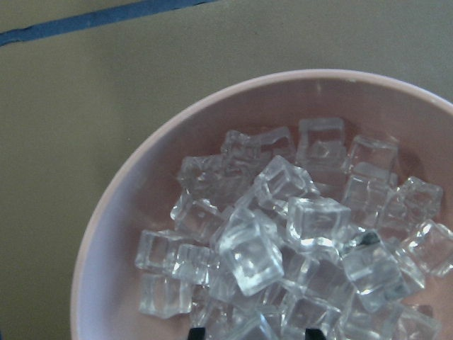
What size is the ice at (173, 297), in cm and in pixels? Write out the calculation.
Actual span ≈ 2.8 cm
Opposite edges: (141, 294), (191, 299)
Span in pixels = √((191 - 141)² + (299 - 294)²) = 50 px
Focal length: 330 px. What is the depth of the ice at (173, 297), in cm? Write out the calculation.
Depth = focal length × actual span / span in pixels = 330 × 2.8 / 50 = 18.5 cm
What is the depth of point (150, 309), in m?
0.182
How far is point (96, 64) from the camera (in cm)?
22.8
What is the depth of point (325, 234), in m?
0.161
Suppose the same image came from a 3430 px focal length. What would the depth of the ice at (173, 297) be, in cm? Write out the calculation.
Depth = focal length × actual span / span in pixels = 3430 × 2.8 / 50 = 192.1 cm
